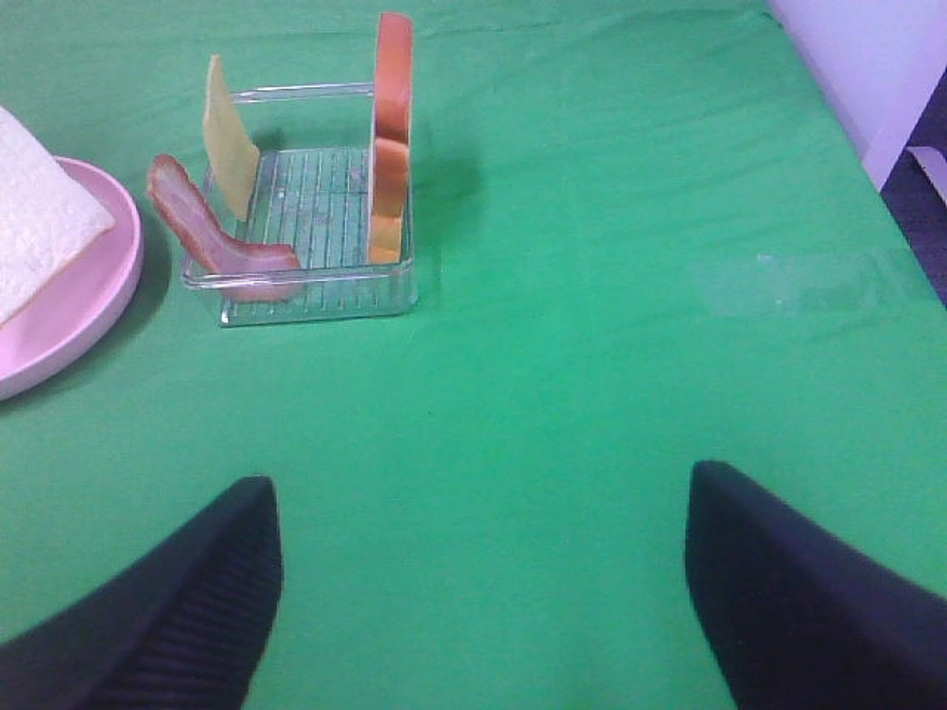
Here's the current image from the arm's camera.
> Which half of the photo, left or right, would you crop off to keep the part of the plate at 80,303?
Right
> To slip past the plate at 80,303 without contact, should the gripper travel along the left or right part of the frame?
Right
> To keep a napkin apart from the bacon strip at 175,195, which side of the photo, left or right, should it be placed on?
Right
